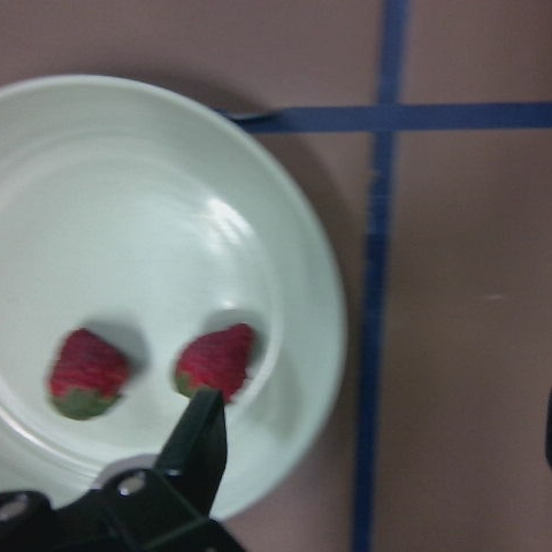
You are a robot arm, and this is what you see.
1. In photo terms, if a rope tied to the plate near (133,219) is pulled leftwards, does the plate near (133,219) move toward the centre or away from the centre?
away from the centre
2. The plate near (133,219) would vanish from the frame earliest under a pan in which direction, left or right?
right
3. If the camera were level and pointing due south, would the strawberry near (90,373) be toward the west or east?
east
